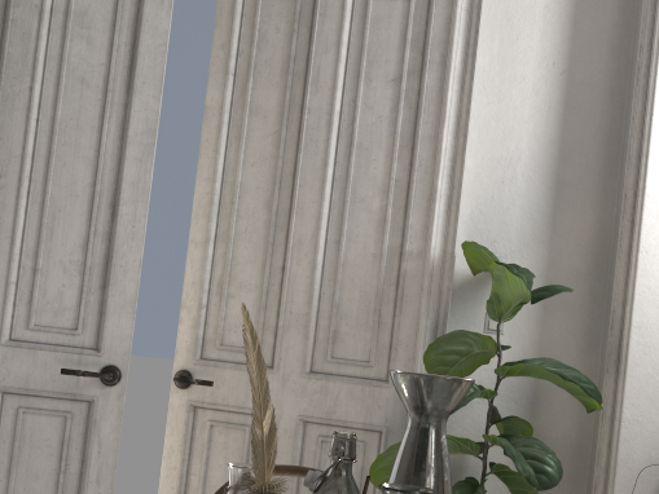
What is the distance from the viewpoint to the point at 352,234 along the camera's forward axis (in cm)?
457

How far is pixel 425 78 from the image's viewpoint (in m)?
4.51

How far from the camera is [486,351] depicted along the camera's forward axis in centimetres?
408

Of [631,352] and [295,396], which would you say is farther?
[295,396]

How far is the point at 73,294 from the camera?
441 centimetres

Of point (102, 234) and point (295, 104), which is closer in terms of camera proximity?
point (102, 234)

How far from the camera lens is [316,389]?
4520 millimetres

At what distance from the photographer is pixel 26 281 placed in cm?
441

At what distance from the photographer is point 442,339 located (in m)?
4.19

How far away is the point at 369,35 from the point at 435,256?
95cm

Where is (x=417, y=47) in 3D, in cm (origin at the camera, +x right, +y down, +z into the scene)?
(35, -79, 456)

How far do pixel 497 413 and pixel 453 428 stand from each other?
12.2 inches

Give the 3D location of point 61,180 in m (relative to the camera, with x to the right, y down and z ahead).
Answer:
(-1.01, -0.25, 4.45)

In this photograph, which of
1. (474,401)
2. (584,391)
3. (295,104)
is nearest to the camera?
(584,391)

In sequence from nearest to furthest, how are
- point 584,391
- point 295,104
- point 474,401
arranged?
point 584,391
point 474,401
point 295,104

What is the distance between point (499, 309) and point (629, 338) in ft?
1.59

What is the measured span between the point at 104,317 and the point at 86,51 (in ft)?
3.35

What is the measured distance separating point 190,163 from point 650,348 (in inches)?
1660

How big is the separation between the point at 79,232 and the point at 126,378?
58 cm

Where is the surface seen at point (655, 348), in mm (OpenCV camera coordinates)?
(1167, 363, 4034)

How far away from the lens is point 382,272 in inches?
177

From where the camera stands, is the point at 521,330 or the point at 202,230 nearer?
the point at 521,330

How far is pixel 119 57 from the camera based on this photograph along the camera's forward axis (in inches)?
177
